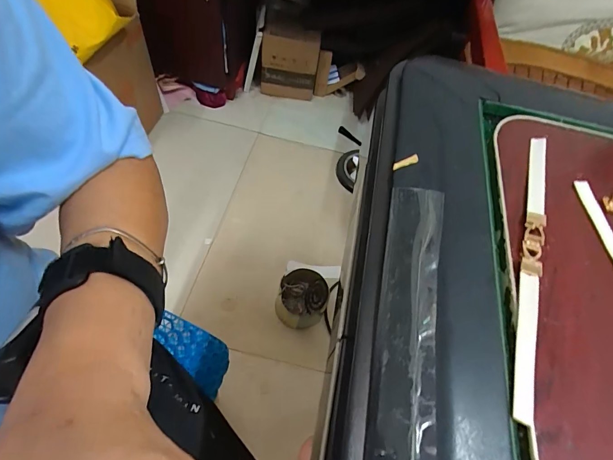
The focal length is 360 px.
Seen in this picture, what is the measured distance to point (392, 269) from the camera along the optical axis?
8.63 inches

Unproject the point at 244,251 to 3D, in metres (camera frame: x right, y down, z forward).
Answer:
(-0.177, 0.062, 1.015)

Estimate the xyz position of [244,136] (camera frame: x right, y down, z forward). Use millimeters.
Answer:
(-220, -334, 1266)

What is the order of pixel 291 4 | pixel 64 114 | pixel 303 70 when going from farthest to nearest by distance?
pixel 303 70, pixel 291 4, pixel 64 114

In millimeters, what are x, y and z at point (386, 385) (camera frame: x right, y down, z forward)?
(41, 80, 182)

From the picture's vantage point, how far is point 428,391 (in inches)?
6.95

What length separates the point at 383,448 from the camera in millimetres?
166

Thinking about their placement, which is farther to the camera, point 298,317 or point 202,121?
point 202,121

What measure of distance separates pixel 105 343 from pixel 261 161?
1021 mm

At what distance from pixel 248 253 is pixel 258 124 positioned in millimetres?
549

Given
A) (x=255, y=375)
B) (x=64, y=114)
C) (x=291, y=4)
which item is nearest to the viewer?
(x=64, y=114)

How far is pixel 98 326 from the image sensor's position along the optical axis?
16.3cm

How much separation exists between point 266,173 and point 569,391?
1.043 meters

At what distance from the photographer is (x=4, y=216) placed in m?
0.237

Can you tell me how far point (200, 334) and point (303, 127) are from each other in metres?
1.053

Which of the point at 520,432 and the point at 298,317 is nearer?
the point at 520,432

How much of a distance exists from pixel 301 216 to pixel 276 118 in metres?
0.386

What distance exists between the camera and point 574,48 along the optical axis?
2.650ft

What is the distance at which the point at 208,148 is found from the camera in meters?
1.203

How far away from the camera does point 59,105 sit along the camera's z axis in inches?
8.39

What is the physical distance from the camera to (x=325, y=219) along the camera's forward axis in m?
1.254

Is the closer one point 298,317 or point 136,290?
point 136,290
